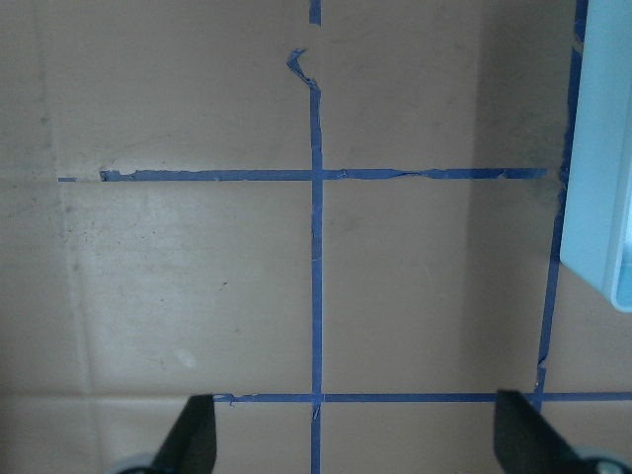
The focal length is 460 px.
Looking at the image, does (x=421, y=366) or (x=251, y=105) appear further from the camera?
(x=421, y=366)

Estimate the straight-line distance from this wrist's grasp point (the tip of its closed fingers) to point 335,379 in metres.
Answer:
0.344

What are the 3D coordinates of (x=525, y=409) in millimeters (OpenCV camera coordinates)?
(58, 50, 129)

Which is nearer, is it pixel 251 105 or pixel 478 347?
pixel 251 105

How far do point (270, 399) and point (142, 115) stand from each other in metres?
0.319

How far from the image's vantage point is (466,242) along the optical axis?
45.4 centimetres

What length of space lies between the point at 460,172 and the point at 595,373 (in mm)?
267

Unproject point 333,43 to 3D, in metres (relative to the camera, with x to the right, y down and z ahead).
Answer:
(0.010, -0.172, 0.413)

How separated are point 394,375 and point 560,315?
18.3 centimetres

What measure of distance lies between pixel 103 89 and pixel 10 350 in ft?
0.970

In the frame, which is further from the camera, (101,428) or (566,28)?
(101,428)

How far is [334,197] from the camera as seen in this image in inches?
17.52

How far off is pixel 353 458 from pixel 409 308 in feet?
0.618

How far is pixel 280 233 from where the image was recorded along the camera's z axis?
0.454 metres

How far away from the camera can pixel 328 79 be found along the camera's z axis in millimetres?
420

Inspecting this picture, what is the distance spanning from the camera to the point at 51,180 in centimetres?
44.3

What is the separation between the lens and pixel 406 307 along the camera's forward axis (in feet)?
1.543

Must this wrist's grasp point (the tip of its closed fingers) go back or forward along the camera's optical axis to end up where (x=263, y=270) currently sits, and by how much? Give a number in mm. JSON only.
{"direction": "forward", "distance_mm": 303}

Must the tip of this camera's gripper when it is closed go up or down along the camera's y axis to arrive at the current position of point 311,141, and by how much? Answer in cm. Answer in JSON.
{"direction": "up", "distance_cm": 14.8}

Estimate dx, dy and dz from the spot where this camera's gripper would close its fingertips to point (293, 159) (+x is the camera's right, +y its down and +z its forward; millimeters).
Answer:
(-38, -131, 277)

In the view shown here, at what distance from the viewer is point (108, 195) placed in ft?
1.463

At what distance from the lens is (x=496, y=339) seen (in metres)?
0.478

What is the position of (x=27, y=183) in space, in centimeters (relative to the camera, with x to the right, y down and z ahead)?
(-28.8, -5.0, 44.4)

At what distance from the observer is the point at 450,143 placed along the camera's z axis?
43.2 centimetres

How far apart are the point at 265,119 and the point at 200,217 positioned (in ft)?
0.376
